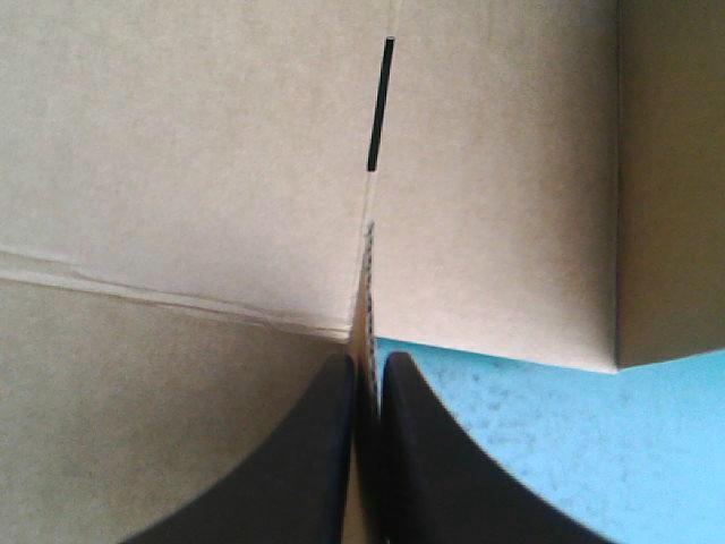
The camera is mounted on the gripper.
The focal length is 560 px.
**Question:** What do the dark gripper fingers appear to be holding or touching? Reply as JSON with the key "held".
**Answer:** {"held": "cardboard flap"}

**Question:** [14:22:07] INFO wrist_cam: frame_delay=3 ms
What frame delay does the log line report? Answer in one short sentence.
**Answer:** The reported frame delay is 3 ms.

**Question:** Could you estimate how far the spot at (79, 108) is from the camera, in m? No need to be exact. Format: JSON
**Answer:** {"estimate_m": 0.19}

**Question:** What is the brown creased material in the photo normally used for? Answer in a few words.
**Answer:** Making boxes and packaging

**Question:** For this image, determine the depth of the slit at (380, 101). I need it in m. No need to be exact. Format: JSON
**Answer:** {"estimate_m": 0.24}

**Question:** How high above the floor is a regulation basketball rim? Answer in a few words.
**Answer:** 10 feet (about 3.05 metres)

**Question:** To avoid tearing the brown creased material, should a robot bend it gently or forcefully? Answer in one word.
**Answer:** Gently

